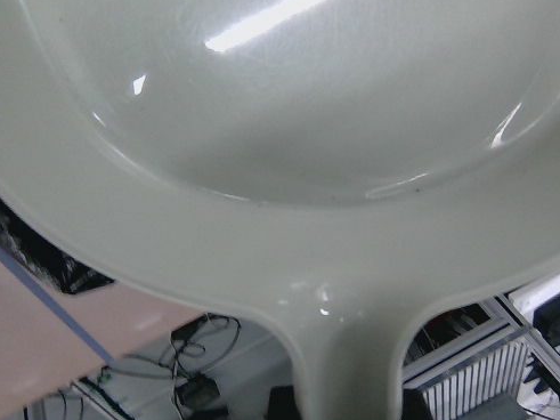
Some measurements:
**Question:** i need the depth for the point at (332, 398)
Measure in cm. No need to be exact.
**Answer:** Its depth is about 14 cm.

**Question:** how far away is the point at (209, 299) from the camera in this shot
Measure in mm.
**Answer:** Its depth is about 148 mm.

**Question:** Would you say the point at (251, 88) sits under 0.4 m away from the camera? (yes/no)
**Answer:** yes

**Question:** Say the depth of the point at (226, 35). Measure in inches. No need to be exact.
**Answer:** 7 in or so.

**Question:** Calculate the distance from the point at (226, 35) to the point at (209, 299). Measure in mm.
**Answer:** I'd say 93 mm.

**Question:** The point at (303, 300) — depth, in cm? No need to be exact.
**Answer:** I'd say 15 cm.

